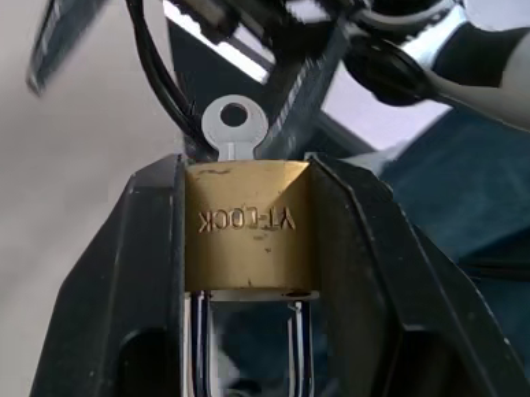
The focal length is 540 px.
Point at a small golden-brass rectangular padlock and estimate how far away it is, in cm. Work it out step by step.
Location: (248, 247)
Edges: (250, 160), (250, 299)
Span in pixels = 299 - 160 = 139 px
Physical span ~ 2.4 cm
Depth = focal length * physical span / span in pixels = 540 * 2.4 / 139 = 9.3 cm
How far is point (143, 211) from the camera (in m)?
0.086
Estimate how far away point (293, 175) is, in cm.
9.8
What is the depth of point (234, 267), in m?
0.091
